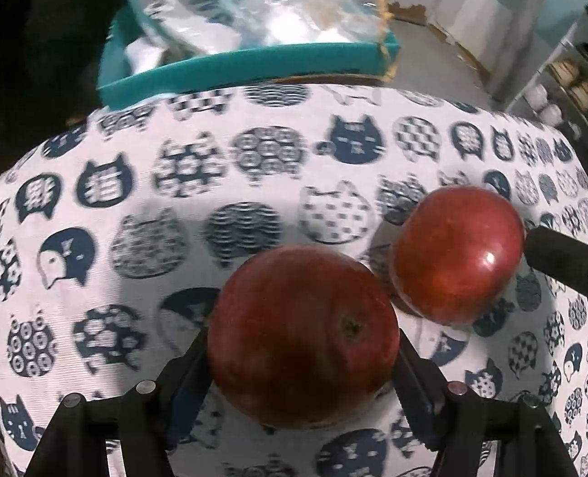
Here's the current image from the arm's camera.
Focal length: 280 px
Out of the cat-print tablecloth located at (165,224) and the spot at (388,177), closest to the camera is the cat-print tablecloth located at (165,224).
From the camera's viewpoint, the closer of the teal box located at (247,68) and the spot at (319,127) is the spot at (319,127).
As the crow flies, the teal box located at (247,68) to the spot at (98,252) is 0.221 m.
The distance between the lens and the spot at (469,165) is 0.181 m.
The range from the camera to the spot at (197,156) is 0.143 m.
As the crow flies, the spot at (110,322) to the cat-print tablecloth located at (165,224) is 0.058 m.
